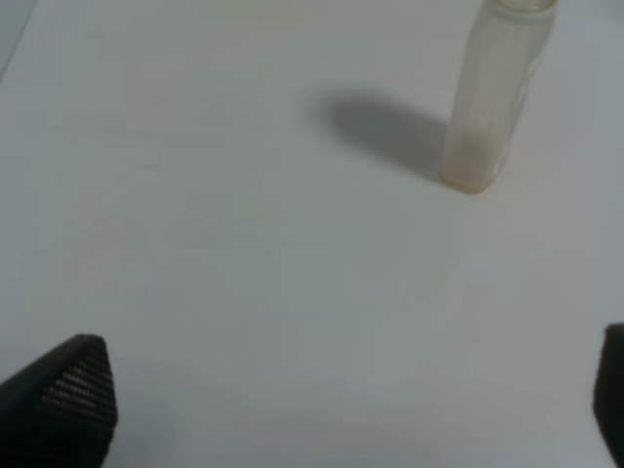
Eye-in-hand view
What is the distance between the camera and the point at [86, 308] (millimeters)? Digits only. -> 346
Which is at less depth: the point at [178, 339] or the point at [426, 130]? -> point at [178, 339]
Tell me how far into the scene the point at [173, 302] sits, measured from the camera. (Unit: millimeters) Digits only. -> 348
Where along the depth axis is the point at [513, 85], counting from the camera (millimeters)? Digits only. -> 332
